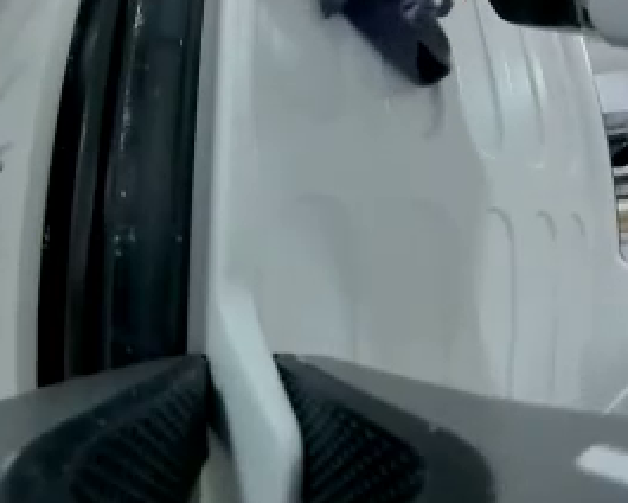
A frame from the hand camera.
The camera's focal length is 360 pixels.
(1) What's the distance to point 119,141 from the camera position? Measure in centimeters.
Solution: Around 9.1 centimeters.
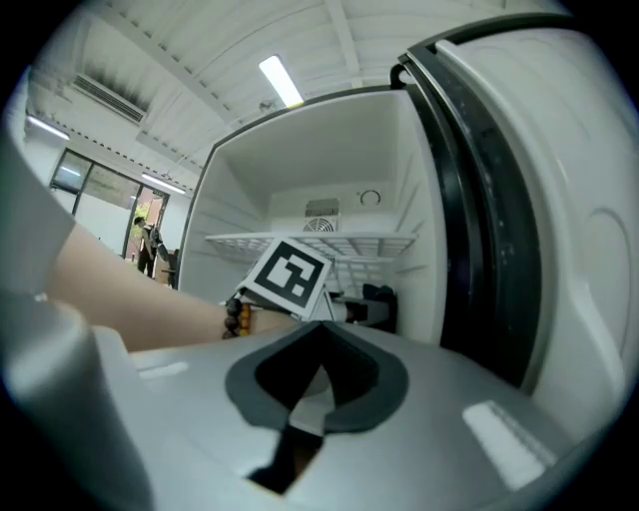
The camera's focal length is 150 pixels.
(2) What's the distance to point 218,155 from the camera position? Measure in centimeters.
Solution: Around 26.3 centimeters.
